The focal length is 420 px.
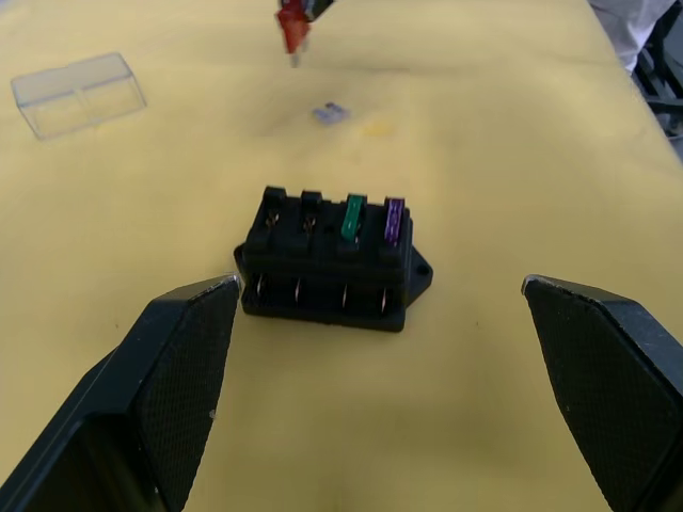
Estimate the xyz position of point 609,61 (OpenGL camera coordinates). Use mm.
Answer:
(181, 131, -280)

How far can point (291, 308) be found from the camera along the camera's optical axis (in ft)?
0.51

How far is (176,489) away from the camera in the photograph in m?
0.07

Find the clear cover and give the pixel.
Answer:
(79, 94)

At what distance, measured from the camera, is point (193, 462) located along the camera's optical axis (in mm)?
72

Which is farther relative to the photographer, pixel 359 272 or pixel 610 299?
pixel 359 272

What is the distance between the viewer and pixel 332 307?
15.5 centimetres

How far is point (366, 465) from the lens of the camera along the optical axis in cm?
12.4

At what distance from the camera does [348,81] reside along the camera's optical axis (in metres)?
0.26

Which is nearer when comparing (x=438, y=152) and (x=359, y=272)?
(x=359, y=272)

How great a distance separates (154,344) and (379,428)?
0.09 meters

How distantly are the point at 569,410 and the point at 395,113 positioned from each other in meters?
0.20

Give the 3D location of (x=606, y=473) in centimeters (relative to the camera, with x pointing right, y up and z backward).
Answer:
(4.5, -3.7, -7.1)

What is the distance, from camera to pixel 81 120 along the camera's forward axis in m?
0.24

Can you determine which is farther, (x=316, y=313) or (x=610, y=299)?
(x=316, y=313)

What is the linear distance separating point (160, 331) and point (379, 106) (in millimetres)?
214

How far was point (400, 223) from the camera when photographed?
0.473 feet

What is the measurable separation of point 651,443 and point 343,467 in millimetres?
85
